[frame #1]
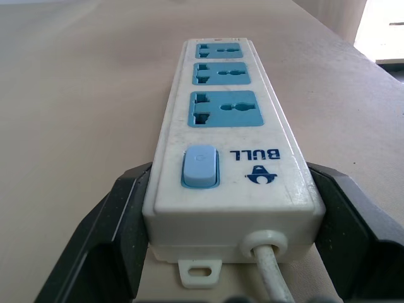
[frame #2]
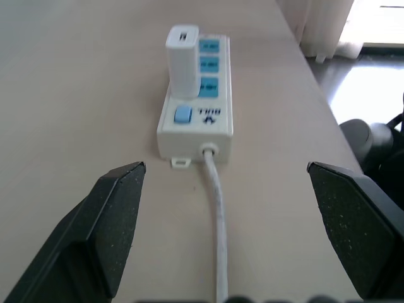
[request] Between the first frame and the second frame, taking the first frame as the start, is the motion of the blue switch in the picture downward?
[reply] No.
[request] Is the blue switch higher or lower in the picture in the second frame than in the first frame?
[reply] Higher.
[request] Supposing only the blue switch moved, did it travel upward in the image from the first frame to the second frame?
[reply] Yes.
